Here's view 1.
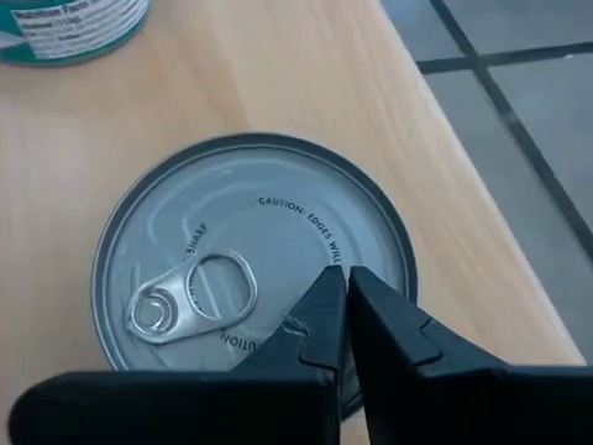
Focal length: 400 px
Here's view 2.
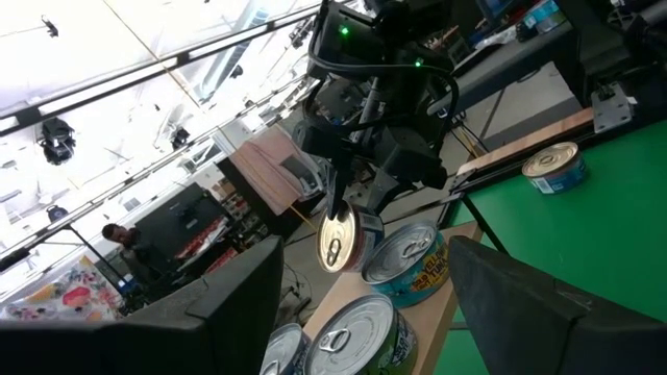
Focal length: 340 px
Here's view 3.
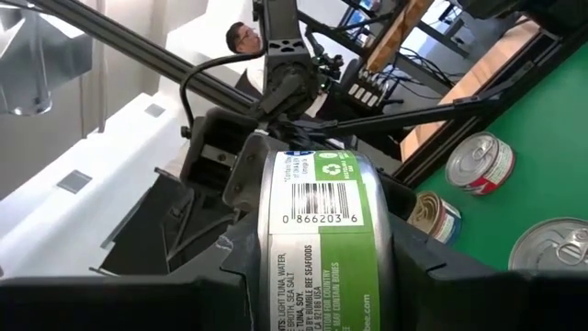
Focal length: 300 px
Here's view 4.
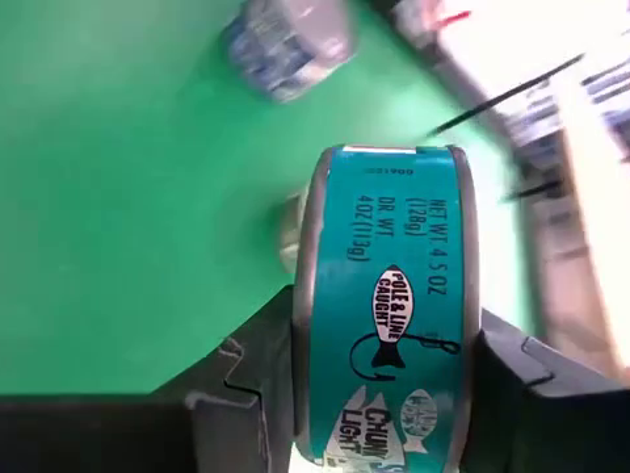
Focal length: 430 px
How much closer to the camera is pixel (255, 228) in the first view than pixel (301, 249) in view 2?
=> 4432 millimetres
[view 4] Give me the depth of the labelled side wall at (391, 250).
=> 81 millimetres
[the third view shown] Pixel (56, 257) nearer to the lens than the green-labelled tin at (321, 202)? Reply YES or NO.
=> NO
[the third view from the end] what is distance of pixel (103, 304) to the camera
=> 3728 millimetres
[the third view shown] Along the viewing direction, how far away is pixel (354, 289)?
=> 69 millimetres
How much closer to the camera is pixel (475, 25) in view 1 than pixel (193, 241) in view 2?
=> 1280 millimetres
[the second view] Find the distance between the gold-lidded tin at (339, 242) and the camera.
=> 372 millimetres
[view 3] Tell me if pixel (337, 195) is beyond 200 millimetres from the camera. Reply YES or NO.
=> NO
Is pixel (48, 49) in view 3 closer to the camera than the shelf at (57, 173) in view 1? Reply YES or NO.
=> NO
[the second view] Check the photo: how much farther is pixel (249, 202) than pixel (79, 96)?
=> 2510 millimetres
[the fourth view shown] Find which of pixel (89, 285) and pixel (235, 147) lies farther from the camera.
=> Pixel (235, 147)
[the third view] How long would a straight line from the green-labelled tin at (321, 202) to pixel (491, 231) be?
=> 375 millimetres
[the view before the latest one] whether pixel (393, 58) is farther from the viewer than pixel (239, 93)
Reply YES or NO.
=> YES
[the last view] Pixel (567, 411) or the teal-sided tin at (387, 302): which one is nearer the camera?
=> Pixel (567, 411)
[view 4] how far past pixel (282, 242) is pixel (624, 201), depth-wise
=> 189 millimetres
